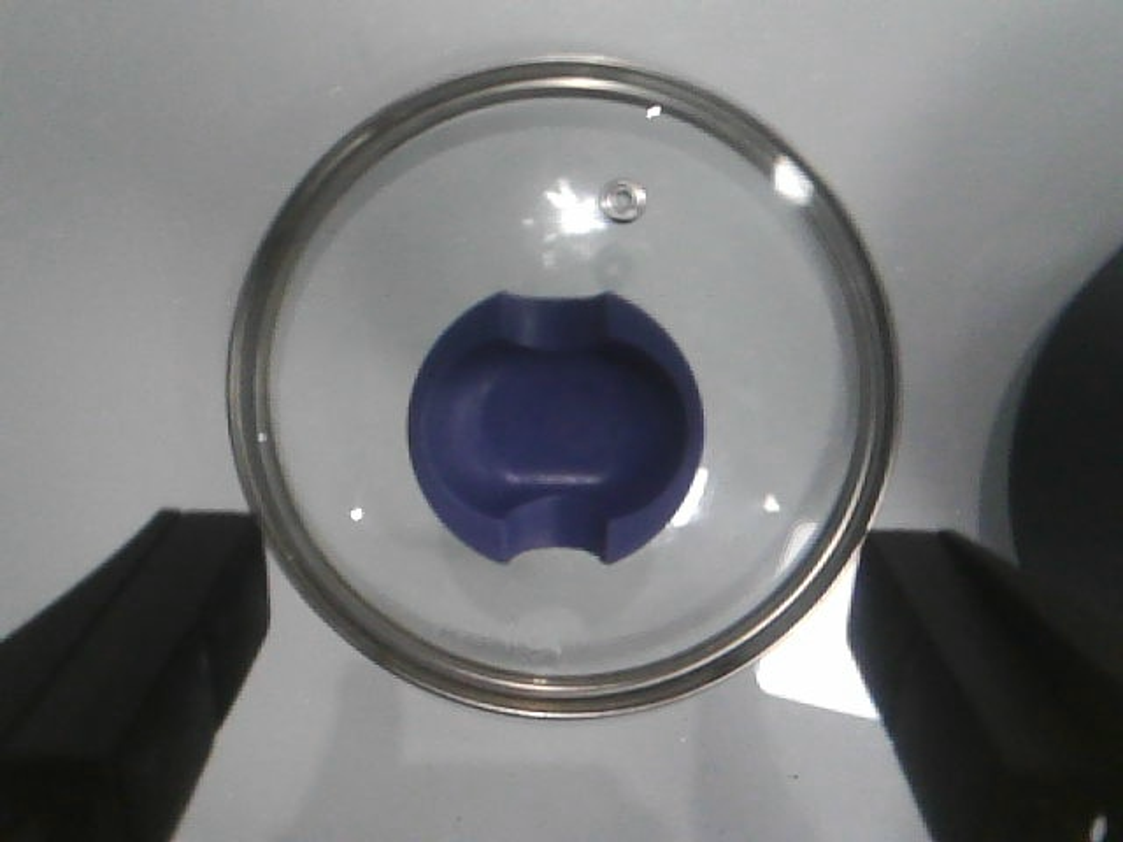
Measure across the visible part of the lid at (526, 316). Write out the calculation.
Actual size ≈ 17.4 cm
Edge pixels: (416, 95), (709, 681)
Size in the image = √((709 - 416)² + (681 - 95)²) = 655 px
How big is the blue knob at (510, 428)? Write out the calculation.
Actual size ≈ 6.1 cm
Edge pixels: (407, 428), (702, 428)
Size in the image = 702 - 407 = 295 px
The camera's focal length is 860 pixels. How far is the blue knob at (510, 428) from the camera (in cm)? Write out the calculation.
Depth = focal length × actual size / size in the image = 860 × 6.1 / 295 = 17.8 cm
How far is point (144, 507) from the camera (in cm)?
23.8
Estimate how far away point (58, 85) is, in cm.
22.6
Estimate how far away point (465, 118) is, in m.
0.23
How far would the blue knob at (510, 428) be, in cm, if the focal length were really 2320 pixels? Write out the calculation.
Depth = focal length × actual size / size in the image = 2320 × 6.1 / 295 = 48.0 cm
